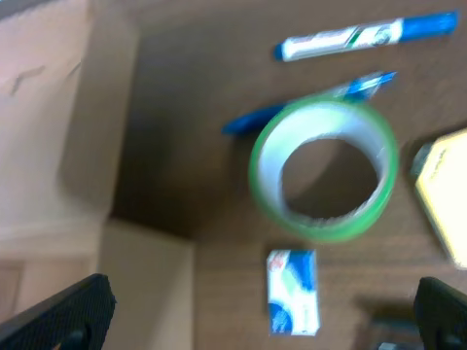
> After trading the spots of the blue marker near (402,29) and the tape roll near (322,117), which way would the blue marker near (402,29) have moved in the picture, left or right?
left
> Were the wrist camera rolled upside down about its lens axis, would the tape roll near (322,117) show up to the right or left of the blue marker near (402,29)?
right
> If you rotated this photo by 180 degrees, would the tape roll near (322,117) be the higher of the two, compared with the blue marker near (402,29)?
yes
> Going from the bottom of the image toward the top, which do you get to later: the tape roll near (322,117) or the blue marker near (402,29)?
the blue marker
